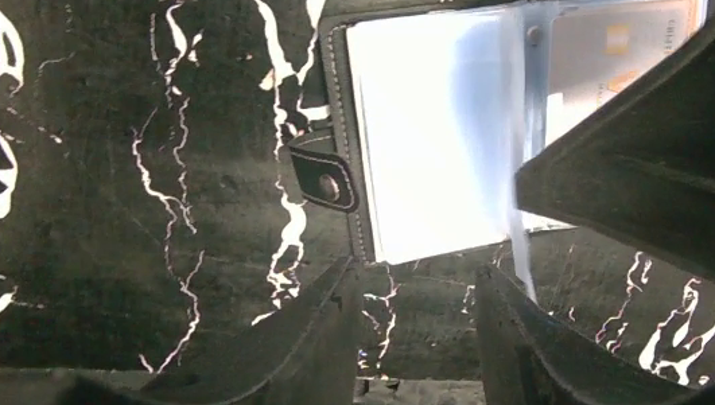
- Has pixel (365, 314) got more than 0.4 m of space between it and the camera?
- No
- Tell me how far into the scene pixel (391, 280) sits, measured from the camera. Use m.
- Pixel (391, 280) sits about 0.258 m away.
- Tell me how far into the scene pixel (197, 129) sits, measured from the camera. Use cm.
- Roughly 22.1 cm from the viewpoint.
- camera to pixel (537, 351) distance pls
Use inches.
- The depth is 3.3 in.
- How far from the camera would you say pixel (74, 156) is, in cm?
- That's 22.1 cm.
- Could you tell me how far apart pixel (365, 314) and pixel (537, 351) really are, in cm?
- roughly 18.3 cm
